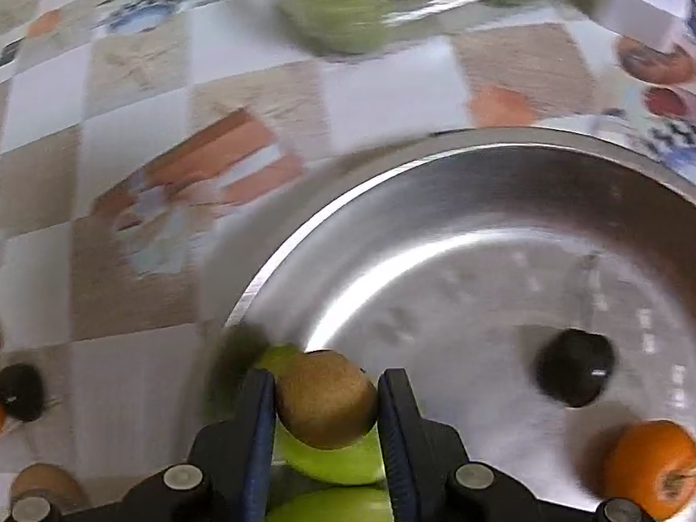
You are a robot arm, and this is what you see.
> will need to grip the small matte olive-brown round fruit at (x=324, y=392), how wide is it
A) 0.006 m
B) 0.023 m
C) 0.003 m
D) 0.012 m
B
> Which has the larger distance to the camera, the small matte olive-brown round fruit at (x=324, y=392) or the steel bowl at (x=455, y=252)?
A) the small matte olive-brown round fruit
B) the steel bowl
B
